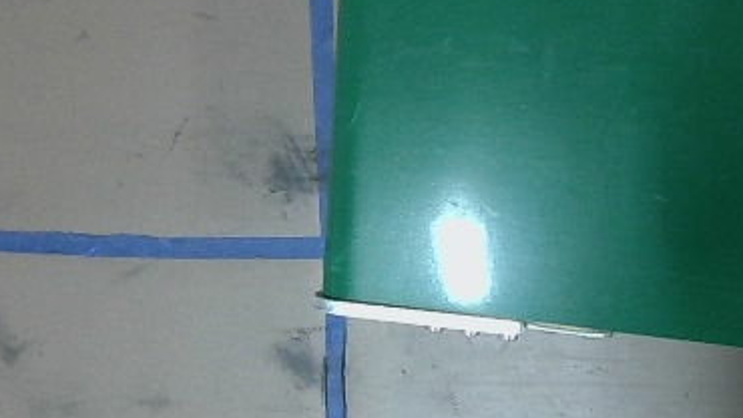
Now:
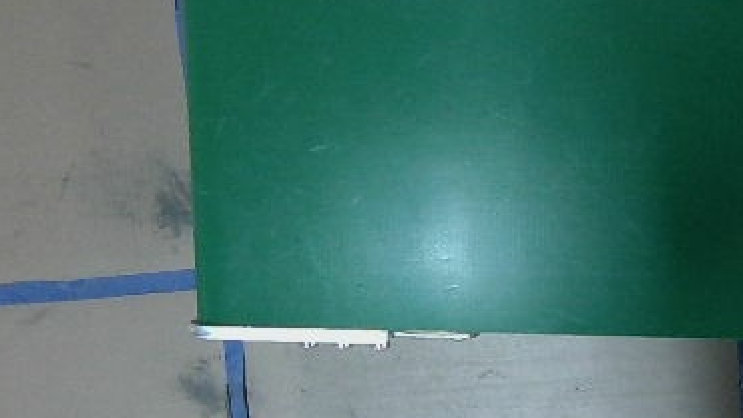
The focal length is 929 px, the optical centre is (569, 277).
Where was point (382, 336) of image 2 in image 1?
[514, 328]
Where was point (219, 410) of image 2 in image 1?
[315, 383]
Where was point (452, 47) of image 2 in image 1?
[620, 37]
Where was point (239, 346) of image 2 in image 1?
[342, 321]
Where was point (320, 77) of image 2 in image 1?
[478, 55]
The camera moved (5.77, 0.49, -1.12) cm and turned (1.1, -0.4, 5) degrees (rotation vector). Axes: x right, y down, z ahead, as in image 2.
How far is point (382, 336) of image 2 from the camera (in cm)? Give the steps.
Same point in image 1: (514, 328)
Lens distortion: small
Corrected for the turn = (514, 328) rotated by (-1.1, 0.4, -5) degrees = (526, 350)
Shift in x = 526 - 382 = 144 px
Pixels from centre = 526 - 569 = -43 px
Depth = (focal length × move right - pixels from centre × move ahead) / shift = (929 × 5.77 - (-43) × (-1.12)) / 144 = (5360.33 - 48.16) / 144 = 5312.17 / 144 = 36.9 cm
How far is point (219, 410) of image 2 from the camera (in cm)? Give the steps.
Same point in image 1: (315, 383)
Lens distortion: small
Corrected for the turn = (315, 383) rotated by (-1.1, 0.4, -5) degrees = (332, 422)
Shift in x = 332 - 219 = 113 px
Pixels from centre = 332 - 569 = -237 px
Depth = (focal length × move right - pixels from centre × move ahead) / shift = (929 × 5.77 - (-237) × (-1.12)) / 113 = (5360.33 - 265.44) / 113 = 5094.89 / 113 = 45.1 cm
